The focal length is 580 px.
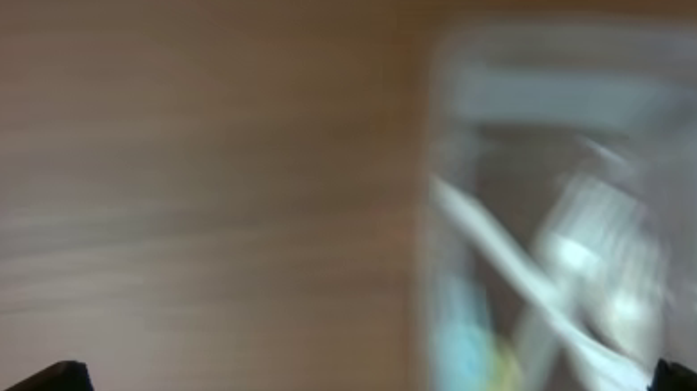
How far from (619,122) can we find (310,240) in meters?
0.175

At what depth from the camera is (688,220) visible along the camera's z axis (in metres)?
0.294

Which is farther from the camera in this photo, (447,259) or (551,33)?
(551,33)

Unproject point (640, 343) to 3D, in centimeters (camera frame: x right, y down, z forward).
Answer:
(14.6, 7.4, 28.4)

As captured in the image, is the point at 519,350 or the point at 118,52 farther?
the point at 118,52

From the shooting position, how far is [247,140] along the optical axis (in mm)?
300

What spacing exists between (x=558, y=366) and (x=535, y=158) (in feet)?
0.347

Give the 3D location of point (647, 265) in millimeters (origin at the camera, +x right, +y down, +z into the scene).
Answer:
(154, 36, 291)

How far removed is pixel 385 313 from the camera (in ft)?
0.939

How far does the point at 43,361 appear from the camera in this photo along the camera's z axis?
282mm

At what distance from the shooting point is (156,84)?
11.97 inches

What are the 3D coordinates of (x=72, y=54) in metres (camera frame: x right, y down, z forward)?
(-0.144, -0.074, 0.306)

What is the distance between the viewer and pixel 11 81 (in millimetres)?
304

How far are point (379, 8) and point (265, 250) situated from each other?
0.143 metres

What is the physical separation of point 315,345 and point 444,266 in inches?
2.91

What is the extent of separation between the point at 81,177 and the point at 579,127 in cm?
25.8

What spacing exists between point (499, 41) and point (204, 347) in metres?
0.219

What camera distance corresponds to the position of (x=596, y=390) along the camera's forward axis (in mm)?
281

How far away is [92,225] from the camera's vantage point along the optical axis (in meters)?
0.292

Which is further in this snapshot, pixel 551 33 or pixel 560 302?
pixel 551 33

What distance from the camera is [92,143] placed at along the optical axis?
29.9cm
